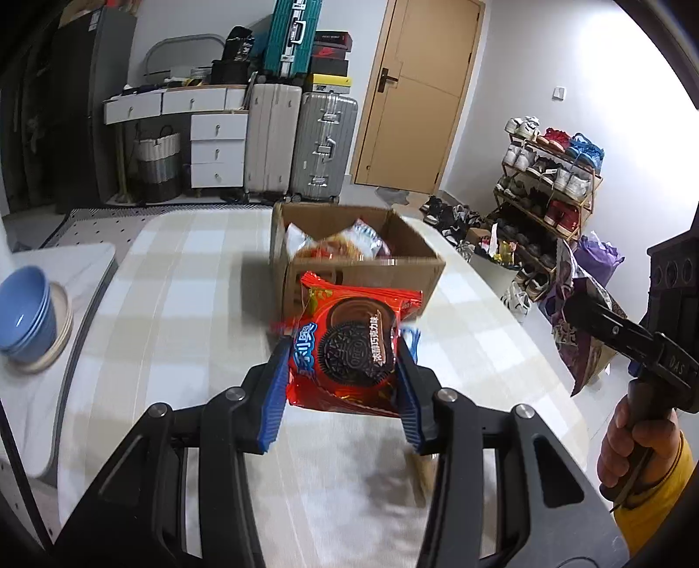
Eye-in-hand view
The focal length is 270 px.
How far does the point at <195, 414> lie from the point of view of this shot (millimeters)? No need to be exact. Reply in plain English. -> The point at <195, 414> sits about 63 mm away.
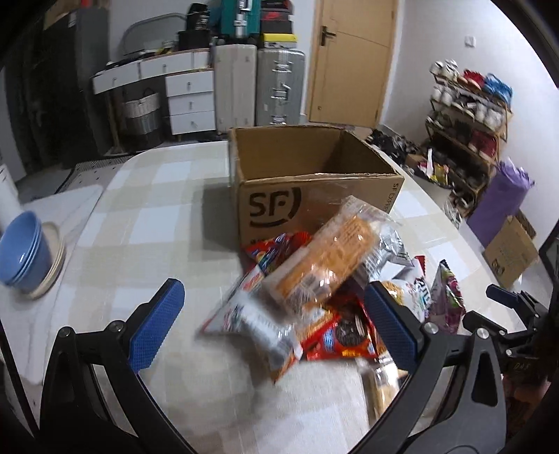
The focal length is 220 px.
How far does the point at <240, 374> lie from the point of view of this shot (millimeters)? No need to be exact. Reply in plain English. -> The point at <240, 374> sits about 150 mm away.
